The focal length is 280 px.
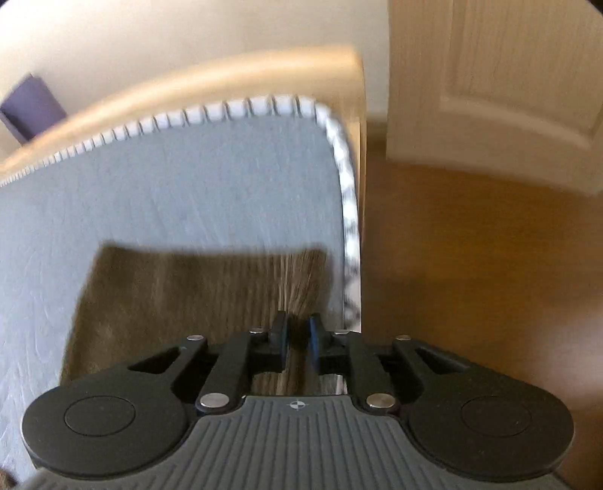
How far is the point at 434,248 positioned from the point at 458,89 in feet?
1.700

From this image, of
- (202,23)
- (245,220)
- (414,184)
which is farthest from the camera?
(414,184)

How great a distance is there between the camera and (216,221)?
0.272 metres

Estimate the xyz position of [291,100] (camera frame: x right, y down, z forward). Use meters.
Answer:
(-0.004, -0.199, 0.327)

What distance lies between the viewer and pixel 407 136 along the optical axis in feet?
2.838

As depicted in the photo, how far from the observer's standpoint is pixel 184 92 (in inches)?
13.99

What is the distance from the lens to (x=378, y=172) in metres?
1.011

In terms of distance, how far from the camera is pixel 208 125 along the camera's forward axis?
0.358m

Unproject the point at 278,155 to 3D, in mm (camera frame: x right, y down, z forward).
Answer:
(-17, -110, 299)

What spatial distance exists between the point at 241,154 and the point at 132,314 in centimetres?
21.3

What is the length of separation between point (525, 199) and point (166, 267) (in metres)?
1.241

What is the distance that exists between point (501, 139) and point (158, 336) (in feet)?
3.653

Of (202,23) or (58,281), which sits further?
(202,23)

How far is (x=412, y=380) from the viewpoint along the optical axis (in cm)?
6.8

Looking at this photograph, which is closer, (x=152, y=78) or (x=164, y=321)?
(x=164, y=321)

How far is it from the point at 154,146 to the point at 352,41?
58.1 centimetres

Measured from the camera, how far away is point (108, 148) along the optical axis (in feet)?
1.315

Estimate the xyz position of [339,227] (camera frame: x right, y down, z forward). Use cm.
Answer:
(3.8, -2.4, 23.6)

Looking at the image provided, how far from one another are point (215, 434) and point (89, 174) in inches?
19.74

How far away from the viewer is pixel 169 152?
1.141 ft

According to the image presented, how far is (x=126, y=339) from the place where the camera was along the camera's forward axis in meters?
0.182

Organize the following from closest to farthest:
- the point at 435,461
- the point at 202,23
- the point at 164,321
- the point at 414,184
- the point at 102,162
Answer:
the point at 435,461 → the point at 164,321 → the point at 102,162 → the point at 202,23 → the point at 414,184

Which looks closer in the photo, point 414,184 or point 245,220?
point 245,220
